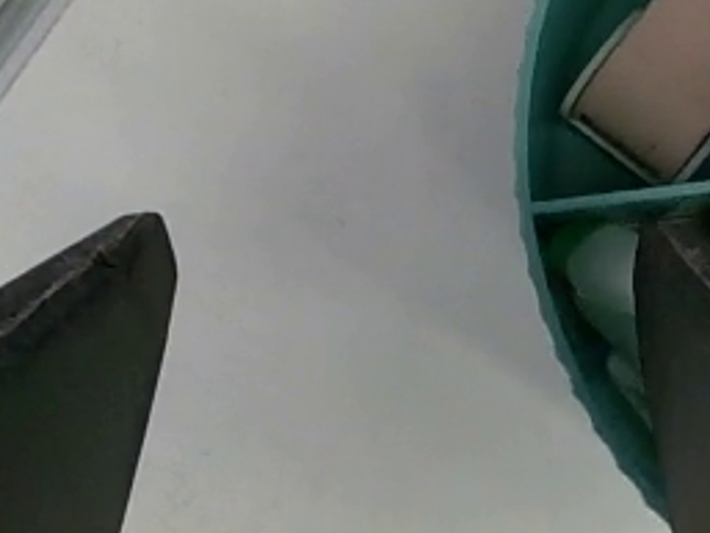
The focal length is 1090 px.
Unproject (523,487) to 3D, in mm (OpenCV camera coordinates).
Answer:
(38, 48, 245)

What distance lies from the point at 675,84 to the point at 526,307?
0.297 ft

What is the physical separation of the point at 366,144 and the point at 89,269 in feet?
0.440

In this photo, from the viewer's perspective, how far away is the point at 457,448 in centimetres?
24.8

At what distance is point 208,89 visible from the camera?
0.262m

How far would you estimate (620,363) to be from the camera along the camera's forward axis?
167 millimetres

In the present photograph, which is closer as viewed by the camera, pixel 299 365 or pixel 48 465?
pixel 48 465

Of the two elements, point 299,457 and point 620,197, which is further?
point 299,457

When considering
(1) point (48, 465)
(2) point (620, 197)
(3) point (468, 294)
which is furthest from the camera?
(3) point (468, 294)

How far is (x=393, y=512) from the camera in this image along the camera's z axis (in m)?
0.251

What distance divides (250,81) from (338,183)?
0.033 meters

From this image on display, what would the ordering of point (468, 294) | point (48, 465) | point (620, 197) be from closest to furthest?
1. point (48, 465)
2. point (620, 197)
3. point (468, 294)

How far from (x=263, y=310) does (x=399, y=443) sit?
1.71 inches

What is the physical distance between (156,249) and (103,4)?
0.135m

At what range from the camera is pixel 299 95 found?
0.844ft

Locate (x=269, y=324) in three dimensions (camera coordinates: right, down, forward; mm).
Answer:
(-19, 13, 258)

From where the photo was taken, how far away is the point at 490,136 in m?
0.248

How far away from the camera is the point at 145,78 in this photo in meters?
0.265

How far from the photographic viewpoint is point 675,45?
0.163m

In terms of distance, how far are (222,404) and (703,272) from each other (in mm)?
160

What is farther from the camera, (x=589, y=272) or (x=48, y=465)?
(x=589, y=272)

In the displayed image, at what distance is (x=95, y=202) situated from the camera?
267 millimetres

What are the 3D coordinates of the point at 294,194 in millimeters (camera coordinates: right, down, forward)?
(-14, -17, 257)
